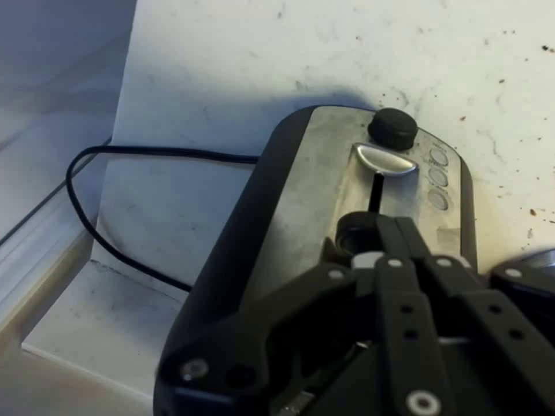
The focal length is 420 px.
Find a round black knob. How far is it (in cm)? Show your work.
Pixel: (391, 129)
Edge pixels: (373, 119), (413, 139)
Size in the image = √((413 - 373)² + (139 - 119)²) = 45 px
Real size ≈ 2.6 cm
Distance from the camera = focal length × real size / size in the image = 420 × 2.6 / 45 = 24.3 cm
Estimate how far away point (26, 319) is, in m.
0.430
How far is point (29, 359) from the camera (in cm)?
41.1
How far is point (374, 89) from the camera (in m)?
0.281
